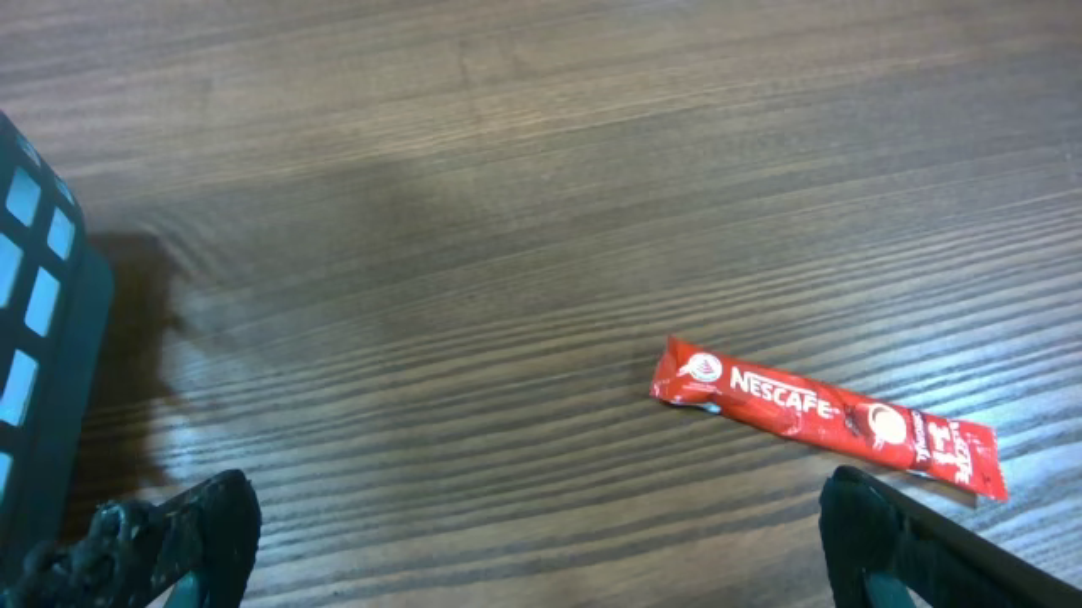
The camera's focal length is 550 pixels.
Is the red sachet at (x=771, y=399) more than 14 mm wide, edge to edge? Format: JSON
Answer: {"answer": true}
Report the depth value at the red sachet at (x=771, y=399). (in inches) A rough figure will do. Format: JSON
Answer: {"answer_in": 10}
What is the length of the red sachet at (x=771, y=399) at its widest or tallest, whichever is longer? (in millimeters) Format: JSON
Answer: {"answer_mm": 153}
